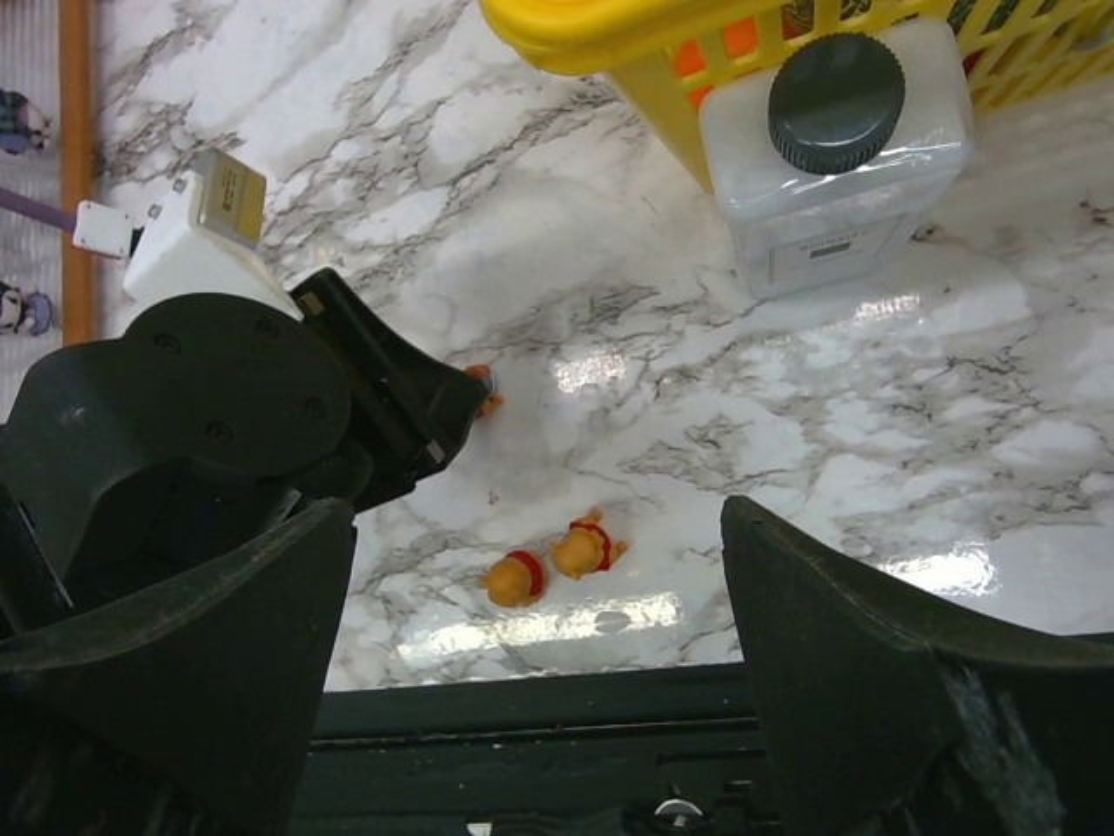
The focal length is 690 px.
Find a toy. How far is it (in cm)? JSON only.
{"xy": [585, 552], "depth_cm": 34.7}
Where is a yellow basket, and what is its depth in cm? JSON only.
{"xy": [718, 51], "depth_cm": 19.3}
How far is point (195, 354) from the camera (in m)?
0.171
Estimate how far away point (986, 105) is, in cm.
31.2
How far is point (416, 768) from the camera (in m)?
0.428
